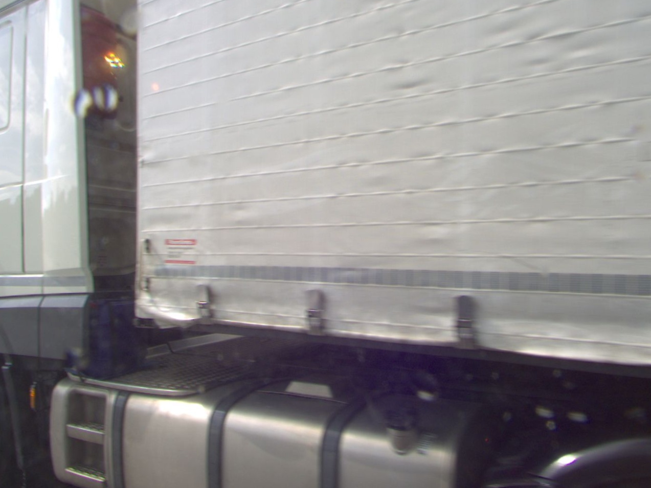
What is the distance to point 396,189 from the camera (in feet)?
5.28

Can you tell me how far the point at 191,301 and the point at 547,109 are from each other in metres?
1.50

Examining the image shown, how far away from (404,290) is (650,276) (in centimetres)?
63

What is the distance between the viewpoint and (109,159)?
2.42 m

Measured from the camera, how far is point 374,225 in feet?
5.31

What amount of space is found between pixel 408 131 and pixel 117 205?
160cm

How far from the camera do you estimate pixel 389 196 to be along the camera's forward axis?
1.60 meters

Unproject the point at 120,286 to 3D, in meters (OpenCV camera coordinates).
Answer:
(-0.98, 0.20, 2.39)

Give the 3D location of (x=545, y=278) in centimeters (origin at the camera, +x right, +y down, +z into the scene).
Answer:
(55, 8, 126)

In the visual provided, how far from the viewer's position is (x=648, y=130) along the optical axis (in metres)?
1.23

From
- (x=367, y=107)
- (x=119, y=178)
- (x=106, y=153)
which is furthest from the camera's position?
(x=119, y=178)

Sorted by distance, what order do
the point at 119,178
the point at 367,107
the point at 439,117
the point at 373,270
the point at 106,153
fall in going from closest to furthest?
the point at 439,117
the point at 367,107
the point at 373,270
the point at 106,153
the point at 119,178

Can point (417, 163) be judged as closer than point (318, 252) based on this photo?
Yes

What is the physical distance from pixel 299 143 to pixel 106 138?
1100 mm

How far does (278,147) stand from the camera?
1.96 metres

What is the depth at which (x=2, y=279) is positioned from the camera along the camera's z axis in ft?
9.88

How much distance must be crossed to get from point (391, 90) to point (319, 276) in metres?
0.74

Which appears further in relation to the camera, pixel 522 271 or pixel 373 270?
pixel 373 270

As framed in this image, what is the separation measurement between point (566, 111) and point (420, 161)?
1.36ft

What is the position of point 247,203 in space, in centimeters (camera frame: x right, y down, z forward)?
(-31, -15, 200)

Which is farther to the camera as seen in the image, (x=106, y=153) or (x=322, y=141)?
(x=106, y=153)

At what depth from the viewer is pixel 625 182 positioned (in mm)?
1230

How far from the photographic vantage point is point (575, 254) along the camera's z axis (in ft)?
4.16
